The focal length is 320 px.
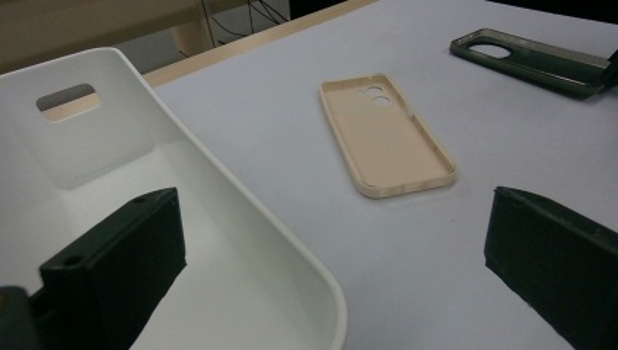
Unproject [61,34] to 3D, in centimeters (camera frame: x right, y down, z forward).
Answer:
(-103.2, -59.1, 131.3)

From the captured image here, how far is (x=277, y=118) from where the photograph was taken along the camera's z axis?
325 mm

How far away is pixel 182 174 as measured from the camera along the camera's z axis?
0.814ft

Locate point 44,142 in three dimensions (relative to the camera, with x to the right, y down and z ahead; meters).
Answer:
(-0.204, -0.026, 0.242)

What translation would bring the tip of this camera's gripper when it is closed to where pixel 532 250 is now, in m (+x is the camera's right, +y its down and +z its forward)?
(0.043, 0.010, -0.039)

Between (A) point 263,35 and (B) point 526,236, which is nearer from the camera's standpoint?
(B) point 526,236

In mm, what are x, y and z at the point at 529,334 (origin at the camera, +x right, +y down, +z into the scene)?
(119, 86, 169)

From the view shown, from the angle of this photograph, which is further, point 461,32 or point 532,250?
point 461,32

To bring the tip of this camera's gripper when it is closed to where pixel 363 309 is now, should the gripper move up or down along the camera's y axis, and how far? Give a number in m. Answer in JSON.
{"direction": "down", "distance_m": 0.070}

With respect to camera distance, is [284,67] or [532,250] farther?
[284,67]

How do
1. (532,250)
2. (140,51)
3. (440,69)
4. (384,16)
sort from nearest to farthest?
(532,250) < (440,69) < (384,16) < (140,51)

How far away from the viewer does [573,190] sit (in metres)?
0.239

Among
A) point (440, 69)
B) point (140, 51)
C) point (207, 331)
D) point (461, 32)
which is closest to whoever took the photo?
point (207, 331)

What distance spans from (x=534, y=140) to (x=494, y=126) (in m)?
0.035

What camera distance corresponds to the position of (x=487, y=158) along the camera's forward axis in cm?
26.8

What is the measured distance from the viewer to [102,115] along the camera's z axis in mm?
256

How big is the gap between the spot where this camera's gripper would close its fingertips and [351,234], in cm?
11.4

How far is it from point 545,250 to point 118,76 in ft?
0.932

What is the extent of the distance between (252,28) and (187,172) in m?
2.137

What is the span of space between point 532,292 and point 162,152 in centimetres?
28.5

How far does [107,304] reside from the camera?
0.060m

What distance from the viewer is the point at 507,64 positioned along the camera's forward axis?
361 mm

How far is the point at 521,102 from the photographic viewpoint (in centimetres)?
32.5

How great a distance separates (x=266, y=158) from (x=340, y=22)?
339mm

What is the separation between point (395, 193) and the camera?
244 millimetres

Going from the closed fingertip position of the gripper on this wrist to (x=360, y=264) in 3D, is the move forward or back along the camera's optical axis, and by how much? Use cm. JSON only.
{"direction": "forward", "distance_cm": 8.9}

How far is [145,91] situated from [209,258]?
0.380 ft
